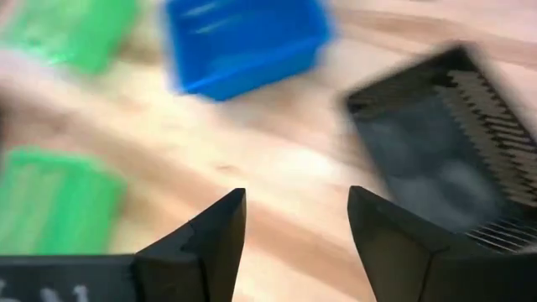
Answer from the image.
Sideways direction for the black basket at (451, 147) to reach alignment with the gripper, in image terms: left.
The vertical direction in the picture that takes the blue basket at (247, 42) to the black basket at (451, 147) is down.
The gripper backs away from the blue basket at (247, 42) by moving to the right.
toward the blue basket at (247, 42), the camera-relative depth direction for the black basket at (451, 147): farther
